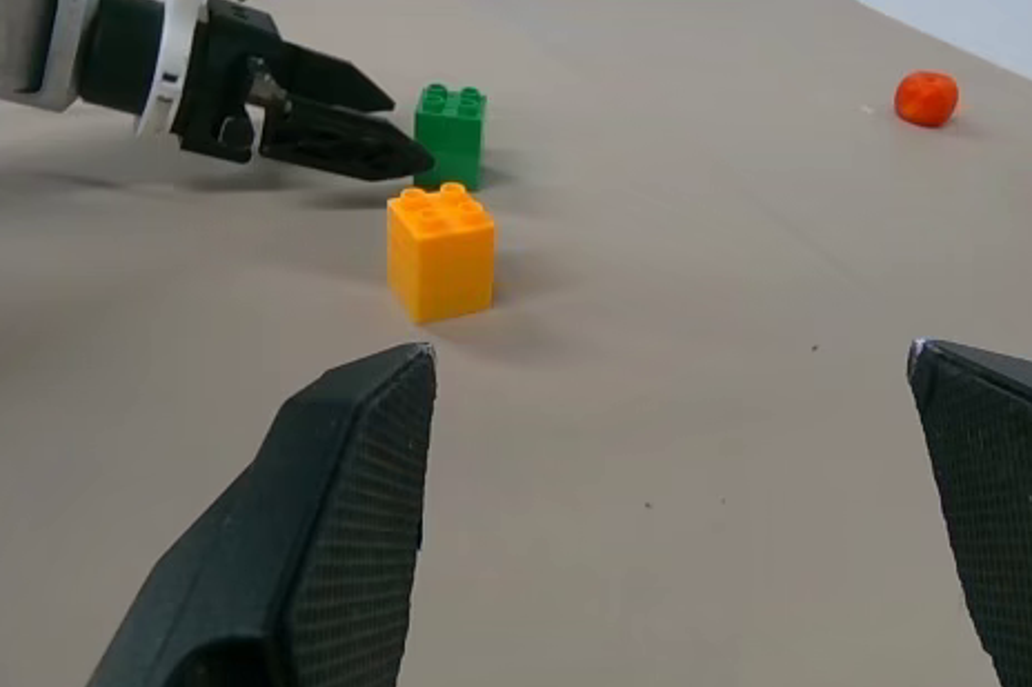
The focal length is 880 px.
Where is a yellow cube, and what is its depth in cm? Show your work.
Pixel: (439, 232)
Edges: (441, 187), (441, 316)
Size in pixels = 316 - 187 = 129 px
Actual size ≈ 4.8 cm
Depth = focal length · actual size / size in pixels = 880 · 4.8 / 129 = 32.7 cm
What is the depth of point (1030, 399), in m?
0.079
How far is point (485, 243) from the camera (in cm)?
31.8
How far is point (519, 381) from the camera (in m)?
0.304
